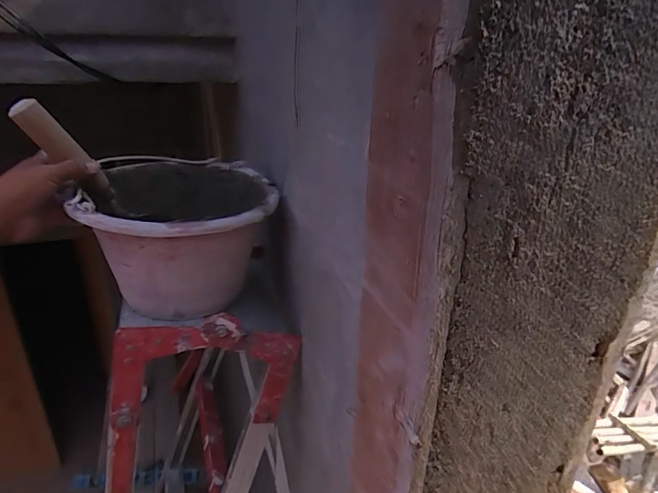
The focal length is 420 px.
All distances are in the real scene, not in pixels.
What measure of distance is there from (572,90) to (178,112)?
808 mm

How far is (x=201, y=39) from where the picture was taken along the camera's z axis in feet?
2.519

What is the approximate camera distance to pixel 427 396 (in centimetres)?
24.0

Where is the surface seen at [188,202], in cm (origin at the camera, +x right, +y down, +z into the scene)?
(-21.3, -6.6, 63.1)

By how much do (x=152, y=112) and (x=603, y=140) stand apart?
0.832 m

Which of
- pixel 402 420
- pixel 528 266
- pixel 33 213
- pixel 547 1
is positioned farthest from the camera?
pixel 33 213

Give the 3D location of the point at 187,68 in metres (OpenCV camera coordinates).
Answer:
(-0.273, -0.343, 0.801)

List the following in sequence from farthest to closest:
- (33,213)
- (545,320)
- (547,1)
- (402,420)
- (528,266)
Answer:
(33,213) → (402,420) → (545,320) → (528,266) → (547,1)

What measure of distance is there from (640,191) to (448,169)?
0.119 meters

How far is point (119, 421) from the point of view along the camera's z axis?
517 mm

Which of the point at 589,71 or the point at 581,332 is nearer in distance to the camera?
the point at 589,71

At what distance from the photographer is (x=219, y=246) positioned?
0.482 m

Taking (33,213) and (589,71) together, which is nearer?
(589,71)

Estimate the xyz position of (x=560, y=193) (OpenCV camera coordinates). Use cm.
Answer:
(11.6, -2.7, 20.9)

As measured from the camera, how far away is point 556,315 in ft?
0.811

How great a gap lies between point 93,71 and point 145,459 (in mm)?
1761

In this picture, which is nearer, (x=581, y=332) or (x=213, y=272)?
(x=581, y=332)

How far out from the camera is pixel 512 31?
171 millimetres

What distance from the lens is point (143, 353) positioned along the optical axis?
503 mm

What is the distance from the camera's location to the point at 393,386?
282mm

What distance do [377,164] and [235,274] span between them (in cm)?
30.9

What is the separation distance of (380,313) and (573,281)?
4.81 inches

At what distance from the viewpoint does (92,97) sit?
79.6 cm
